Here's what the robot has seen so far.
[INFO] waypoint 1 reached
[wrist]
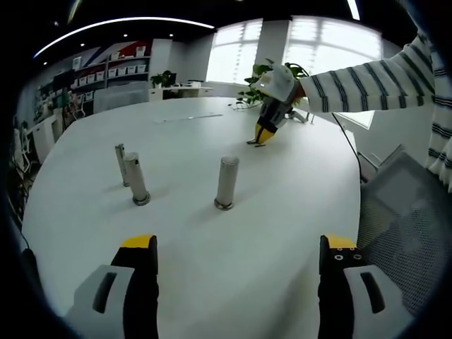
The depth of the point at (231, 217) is 0.17 meters.
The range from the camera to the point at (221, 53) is 2.94 meters.
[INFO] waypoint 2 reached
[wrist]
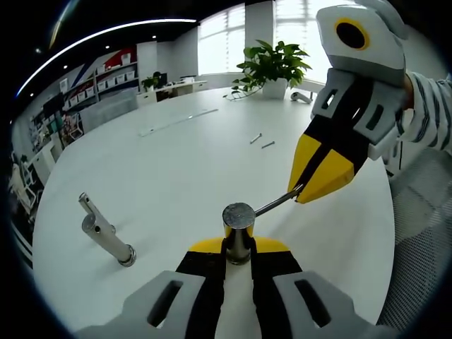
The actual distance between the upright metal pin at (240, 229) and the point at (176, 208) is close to 0.11 meters.
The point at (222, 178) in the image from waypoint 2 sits 0.21 meters from the camera.
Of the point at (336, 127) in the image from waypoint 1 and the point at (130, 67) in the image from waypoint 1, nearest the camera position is the point at (336, 127) in the image from waypoint 1.
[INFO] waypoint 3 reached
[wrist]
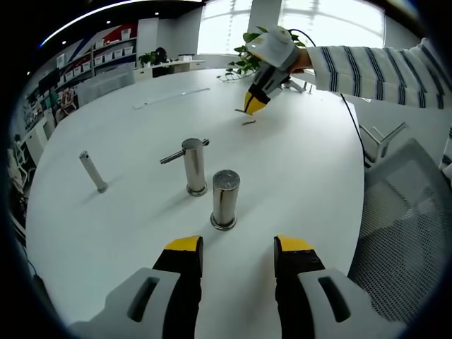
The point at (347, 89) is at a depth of 0.20 meters.
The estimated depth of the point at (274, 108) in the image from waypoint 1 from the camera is 0.33 meters.
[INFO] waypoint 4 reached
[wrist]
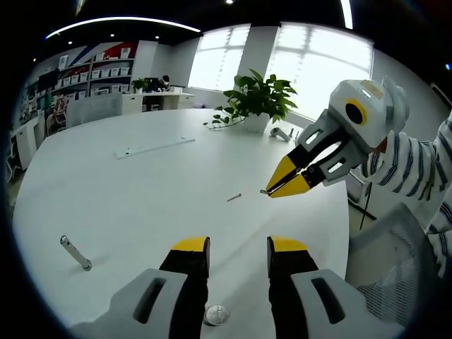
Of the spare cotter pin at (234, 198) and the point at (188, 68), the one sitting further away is the point at (188, 68).
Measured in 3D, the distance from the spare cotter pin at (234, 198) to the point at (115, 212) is 0.23 meters.
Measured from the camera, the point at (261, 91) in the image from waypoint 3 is 0.27 meters away.
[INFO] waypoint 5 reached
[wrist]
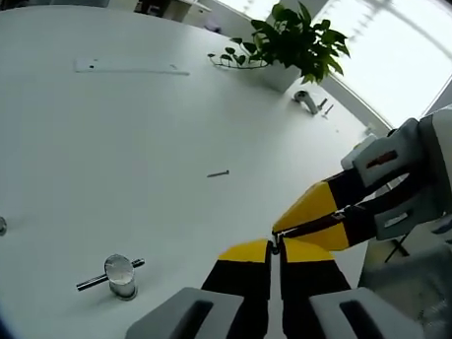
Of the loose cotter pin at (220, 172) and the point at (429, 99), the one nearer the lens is the loose cotter pin at (220, 172).
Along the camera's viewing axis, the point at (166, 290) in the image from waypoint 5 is 0.16 meters out.
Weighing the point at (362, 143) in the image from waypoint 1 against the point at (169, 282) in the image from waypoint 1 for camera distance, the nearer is the point at (169, 282) in the image from waypoint 1.
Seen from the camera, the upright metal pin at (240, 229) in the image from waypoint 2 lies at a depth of 0.08 meters.
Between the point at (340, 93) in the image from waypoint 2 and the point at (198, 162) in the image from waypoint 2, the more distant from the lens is the point at (198, 162) in the image from waypoint 2.
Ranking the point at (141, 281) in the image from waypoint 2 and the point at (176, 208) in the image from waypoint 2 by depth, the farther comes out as the point at (176, 208) in the image from waypoint 2.
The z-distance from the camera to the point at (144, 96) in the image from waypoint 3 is 0.43 meters.
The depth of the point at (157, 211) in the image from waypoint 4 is 0.22 meters.
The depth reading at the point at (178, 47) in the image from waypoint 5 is 0.59 meters.
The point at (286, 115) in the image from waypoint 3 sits 0.39 meters from the camera.
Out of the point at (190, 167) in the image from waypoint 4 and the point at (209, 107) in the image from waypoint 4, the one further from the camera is the point at (209, 107) in the image from waypoint 4.
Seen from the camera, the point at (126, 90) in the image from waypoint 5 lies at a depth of 0.32 meters.
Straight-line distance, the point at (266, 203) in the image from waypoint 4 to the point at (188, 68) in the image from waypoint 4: 4.37 meters.
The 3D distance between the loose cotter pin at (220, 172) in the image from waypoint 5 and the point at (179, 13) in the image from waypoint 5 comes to 3.13 meters.
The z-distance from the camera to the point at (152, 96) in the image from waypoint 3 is 0.42 meters.
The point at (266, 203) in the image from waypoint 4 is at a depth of 0.31 meters.
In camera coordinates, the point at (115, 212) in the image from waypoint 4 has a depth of 0.19 meters.
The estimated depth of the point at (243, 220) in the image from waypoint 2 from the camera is 0.08 meters.
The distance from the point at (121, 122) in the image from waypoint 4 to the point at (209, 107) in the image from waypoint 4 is 2.82 meters.
